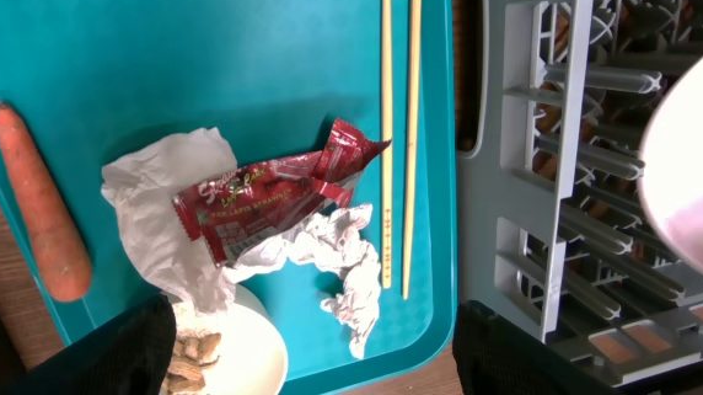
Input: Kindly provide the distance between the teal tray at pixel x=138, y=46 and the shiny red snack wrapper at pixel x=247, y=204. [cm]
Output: Best guess: 11.7 cm.
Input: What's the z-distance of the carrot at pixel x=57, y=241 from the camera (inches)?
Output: 9.7 in.
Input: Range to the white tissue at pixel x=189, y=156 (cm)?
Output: Estimated at 25.7 cm.
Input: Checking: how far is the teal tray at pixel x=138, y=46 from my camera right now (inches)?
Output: 9.5 in, roughly.
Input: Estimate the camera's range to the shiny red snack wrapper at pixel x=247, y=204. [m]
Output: About 0.254 m.
